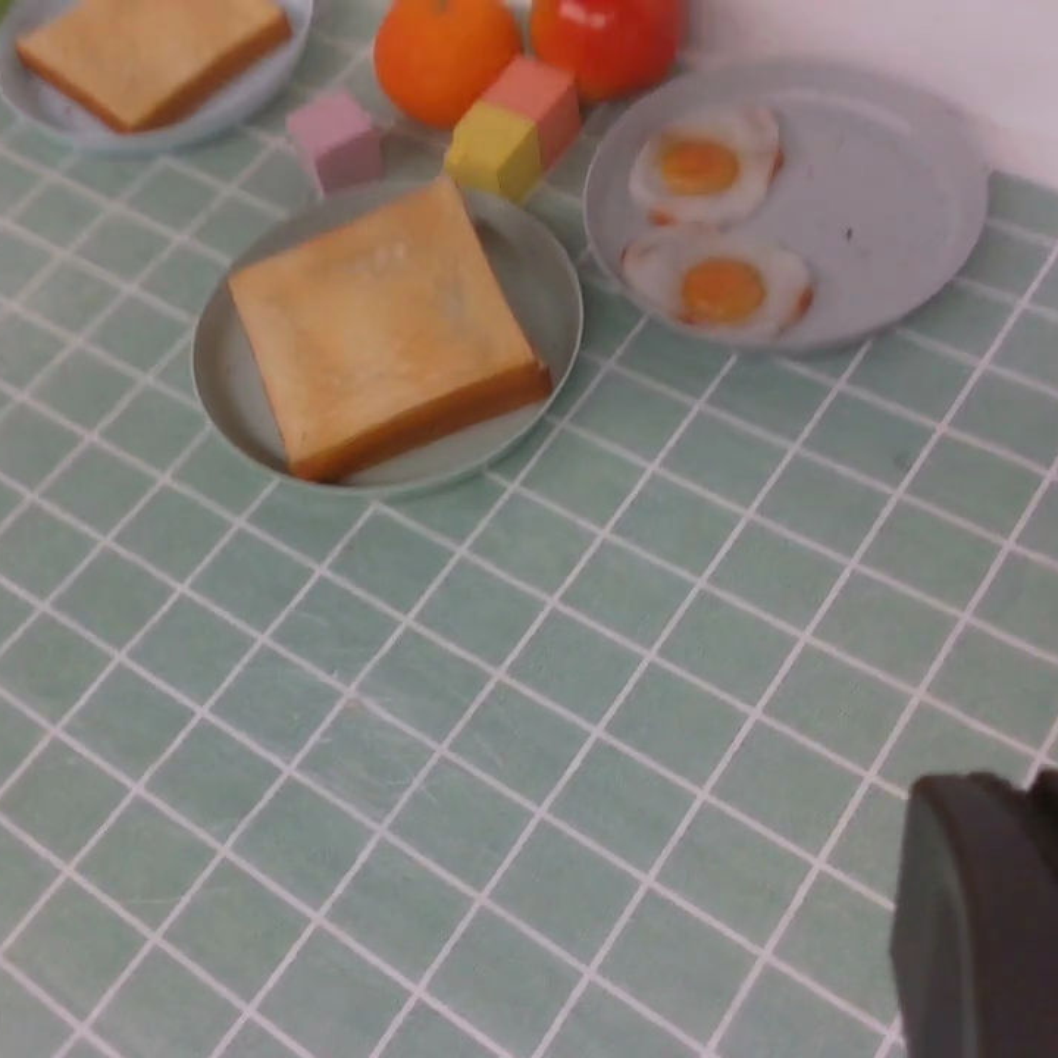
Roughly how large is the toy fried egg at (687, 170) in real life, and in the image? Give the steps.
Actual size ≈ 7.5 cm
Opposite edges: (630, 178), (782, 159)
Size in pixels = √((782 − 630)² + (178 − 159)²) = 153 px
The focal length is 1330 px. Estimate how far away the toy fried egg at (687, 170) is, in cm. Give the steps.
Depth = focal length × actual size / size in pixels = 1330 × 7.5 / 153 = 65.2 cm
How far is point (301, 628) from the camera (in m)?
0.575
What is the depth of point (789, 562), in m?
0.558
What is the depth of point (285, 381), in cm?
59.9
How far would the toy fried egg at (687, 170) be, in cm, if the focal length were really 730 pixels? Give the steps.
Depth = focal length × actual size / size in pixels = 730 × 7.5 / 153 = 35.8 cm
